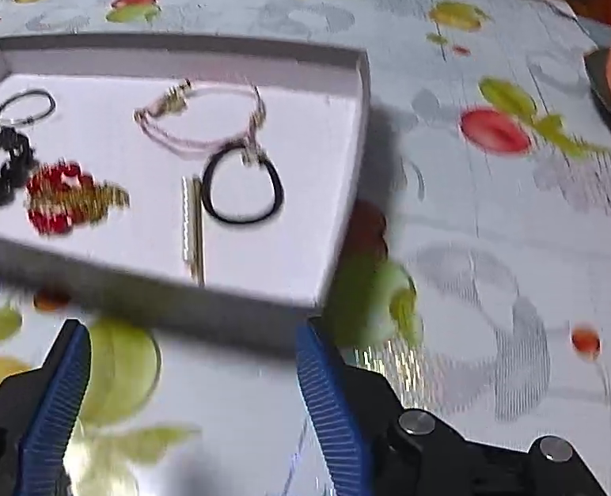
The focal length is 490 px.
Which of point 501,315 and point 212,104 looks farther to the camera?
point 212,104

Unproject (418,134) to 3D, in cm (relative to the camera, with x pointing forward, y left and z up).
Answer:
(29.4, -7.2, 6.8)

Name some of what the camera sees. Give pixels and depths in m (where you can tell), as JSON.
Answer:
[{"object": "red bead bracelet", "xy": [69, 197]}, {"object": "thin silver ring bracelet", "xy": [25, 106]}, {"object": "gold bar", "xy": [193, 221], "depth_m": 0.227}, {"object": "pink cord bracelet", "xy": [203, 122]}, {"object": "black hair tie", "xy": [243, 193]}]

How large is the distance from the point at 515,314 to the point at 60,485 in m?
0.196

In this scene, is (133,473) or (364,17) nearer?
(133,473)

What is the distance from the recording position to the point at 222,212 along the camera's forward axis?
0.233 metres

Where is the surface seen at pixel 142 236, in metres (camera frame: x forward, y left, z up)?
(0.219, 0.076, 0.005)

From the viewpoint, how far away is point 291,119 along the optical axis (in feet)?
0.947

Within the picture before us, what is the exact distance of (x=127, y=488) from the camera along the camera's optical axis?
0.143 m

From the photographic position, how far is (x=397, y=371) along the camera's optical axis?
0.185 meters

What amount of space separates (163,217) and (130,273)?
0.072m

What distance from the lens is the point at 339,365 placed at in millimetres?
102

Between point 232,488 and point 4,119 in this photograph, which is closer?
point 232,488

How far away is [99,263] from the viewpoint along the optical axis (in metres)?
0.162

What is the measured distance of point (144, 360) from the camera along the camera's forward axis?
17.8 cm

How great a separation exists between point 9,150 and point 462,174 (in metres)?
0.273

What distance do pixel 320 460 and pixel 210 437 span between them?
3.9 centimetres

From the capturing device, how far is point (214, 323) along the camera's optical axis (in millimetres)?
177
